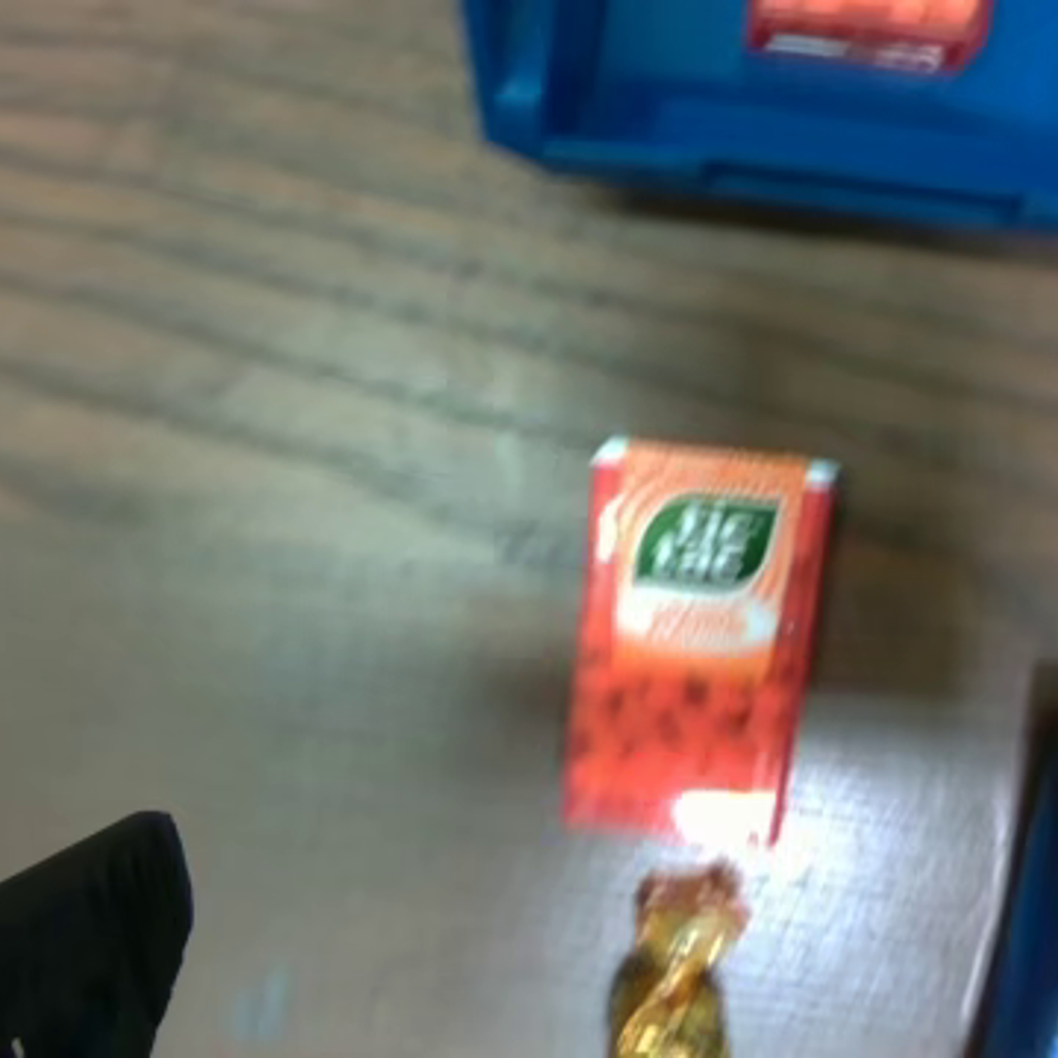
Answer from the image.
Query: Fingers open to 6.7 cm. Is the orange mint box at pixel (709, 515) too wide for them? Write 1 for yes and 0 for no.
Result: 0
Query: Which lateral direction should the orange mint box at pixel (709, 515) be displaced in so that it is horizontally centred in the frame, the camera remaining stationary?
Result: left
